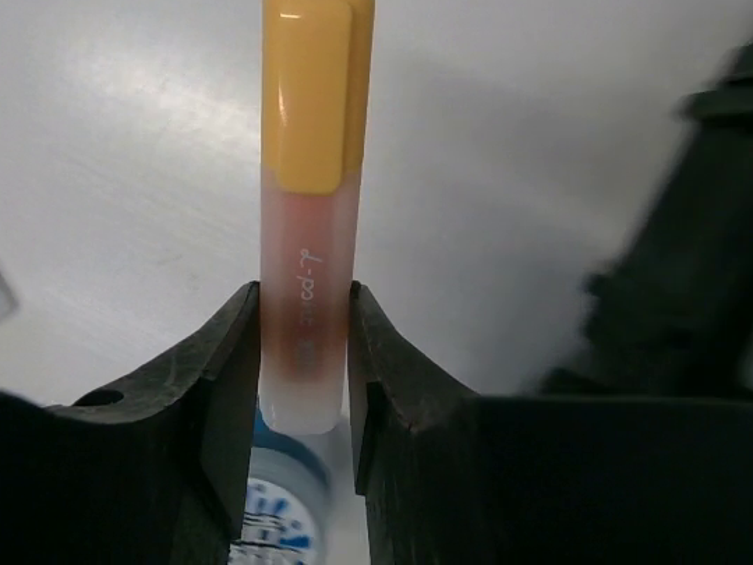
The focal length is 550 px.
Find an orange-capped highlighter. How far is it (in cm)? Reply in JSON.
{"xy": [318, 13], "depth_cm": 10.0}
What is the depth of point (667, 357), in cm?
19.4
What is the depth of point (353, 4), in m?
0.101
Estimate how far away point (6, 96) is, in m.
0.266
